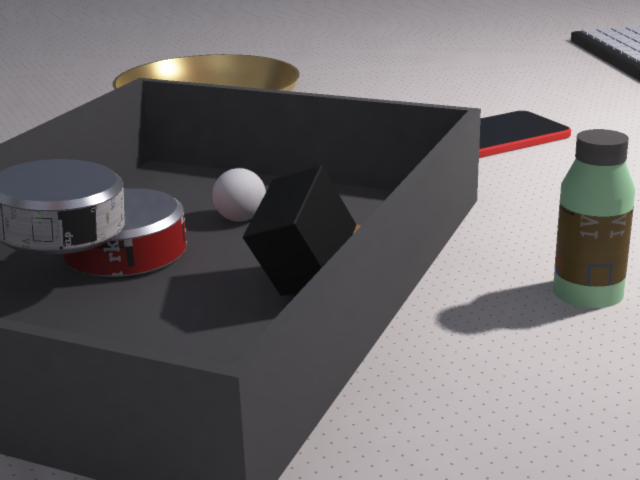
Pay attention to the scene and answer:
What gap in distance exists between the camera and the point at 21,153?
717 mm

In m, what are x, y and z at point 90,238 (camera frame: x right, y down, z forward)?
(-0.142, -0.001, 0.616)

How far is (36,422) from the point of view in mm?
477

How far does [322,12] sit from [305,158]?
68.7cm

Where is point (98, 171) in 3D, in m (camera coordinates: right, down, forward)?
(-0.145, -0.045, 0.651)

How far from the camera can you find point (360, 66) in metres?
1.165

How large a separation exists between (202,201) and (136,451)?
354 mm

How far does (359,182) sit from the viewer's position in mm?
807

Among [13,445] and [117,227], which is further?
[117,227]

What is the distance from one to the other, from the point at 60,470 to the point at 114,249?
0.653 feet

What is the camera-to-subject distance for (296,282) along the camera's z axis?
2.034 ft

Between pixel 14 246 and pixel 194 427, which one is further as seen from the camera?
pixel 14 246

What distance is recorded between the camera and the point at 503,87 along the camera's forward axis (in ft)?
3.505

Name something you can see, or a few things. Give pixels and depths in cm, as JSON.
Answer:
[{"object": "box", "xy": [298, 228], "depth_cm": 59.2}]

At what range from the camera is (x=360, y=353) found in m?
0.562

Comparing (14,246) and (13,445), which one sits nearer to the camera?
(13,445)

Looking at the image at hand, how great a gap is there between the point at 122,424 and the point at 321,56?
0.824 metres

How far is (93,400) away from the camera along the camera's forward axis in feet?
1.495
